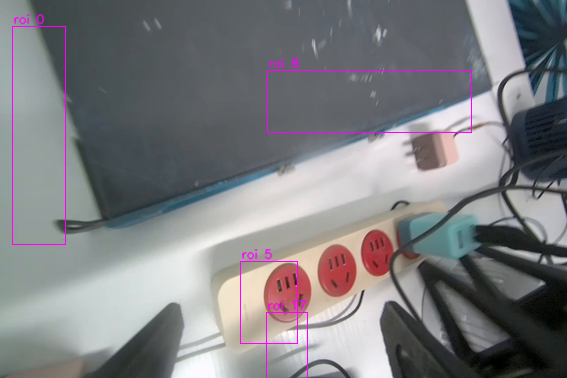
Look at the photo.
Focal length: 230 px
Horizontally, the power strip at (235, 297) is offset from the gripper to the left.
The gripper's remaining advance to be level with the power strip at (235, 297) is 38 mm.
